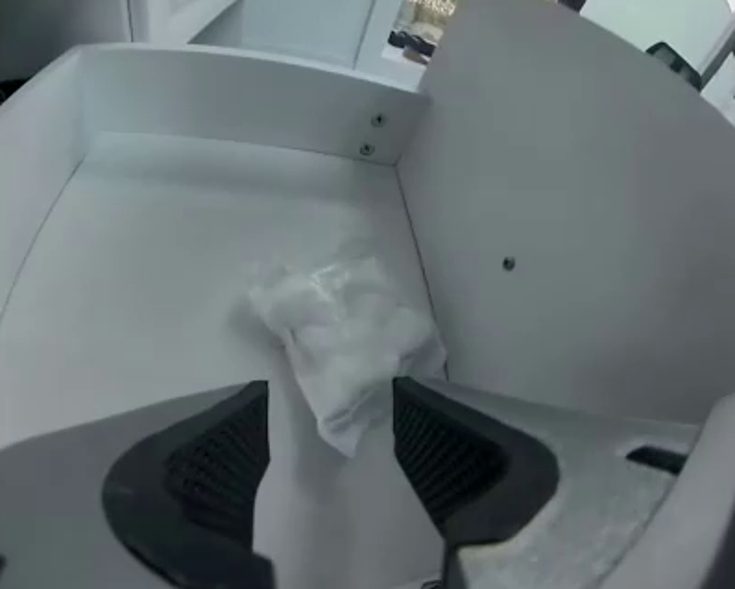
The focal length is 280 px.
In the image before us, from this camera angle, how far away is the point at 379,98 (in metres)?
0.197

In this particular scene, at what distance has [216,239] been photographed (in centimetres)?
17.3

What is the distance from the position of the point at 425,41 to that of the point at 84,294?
1563 mm

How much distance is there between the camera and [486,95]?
146 mm

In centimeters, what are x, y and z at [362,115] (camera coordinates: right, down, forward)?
(-0.1, -15.4, 21.0)

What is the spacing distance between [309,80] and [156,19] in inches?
6.06

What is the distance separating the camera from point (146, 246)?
151 mm

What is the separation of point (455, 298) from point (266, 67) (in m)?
0.217

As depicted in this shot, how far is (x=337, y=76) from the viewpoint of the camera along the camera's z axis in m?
0.173

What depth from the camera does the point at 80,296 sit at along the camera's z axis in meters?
0.123

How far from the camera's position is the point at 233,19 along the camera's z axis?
0.451m

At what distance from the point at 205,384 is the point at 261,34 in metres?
1.180

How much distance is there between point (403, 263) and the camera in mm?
223

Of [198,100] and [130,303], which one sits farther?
[198,100]

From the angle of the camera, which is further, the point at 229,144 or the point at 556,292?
the point at 229,144

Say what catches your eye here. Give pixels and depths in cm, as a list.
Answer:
- open drawer (89, 276): 12.9 cm

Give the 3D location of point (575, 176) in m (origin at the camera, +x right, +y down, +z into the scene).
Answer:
(0.094, -0.048, 0.104)

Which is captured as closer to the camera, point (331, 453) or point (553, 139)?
point (553, 139)
